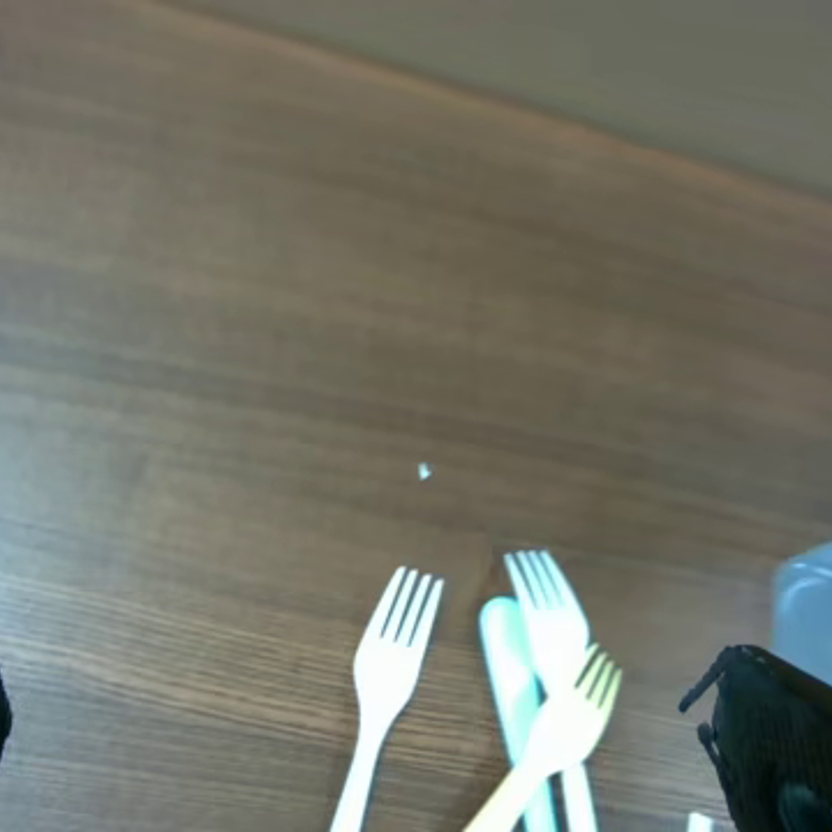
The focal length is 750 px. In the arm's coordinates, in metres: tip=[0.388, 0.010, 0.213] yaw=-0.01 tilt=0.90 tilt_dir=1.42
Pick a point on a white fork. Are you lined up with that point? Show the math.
White fork: at (396, 639)
Spot straight below the gripper: (258, 734)
Offset right in the picture ≈ 0.056 m
Offset up in the picture ≈ 0.040 m
Picture right, in the arm's axes = (cos(yaw), sin(yaw)) = (cos(-0.01), sin(-0.01)) = (1.000, -0.010)
Picture up, in the arm's axes = (-sin(yaw), cos(yaw)) = (0.010, 1.000)
Move = offset right · picture right + offset up · picture up = 0.056 · (1.000, -0.010) + 0.040 · (0.010, 1.000) = (0.056, 0.039) m
New position = tip + move = (0.388, 0.010) + (0.056, 0.039) = (0.444, 0.049) m
Distance to move = √(0.056² + 0.039²) = 0.068 m
Lined up (within 0.02 m)? 0.068 ≥ 0.02, so no
